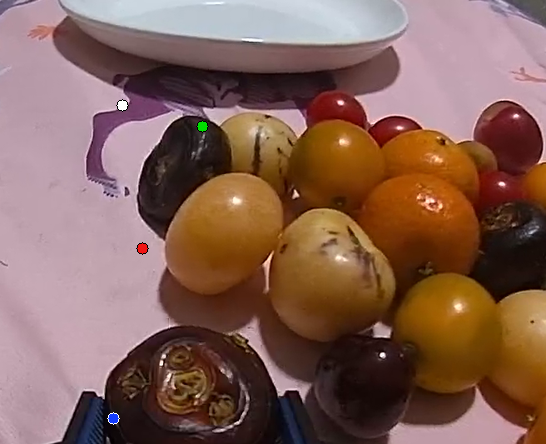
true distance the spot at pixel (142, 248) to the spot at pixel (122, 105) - 11.3cm
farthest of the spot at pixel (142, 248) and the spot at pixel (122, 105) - the spot at pixel (122, 105)
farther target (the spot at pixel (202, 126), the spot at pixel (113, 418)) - the spot at pixel (202, 126)
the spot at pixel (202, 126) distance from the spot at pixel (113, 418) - 12.1cm
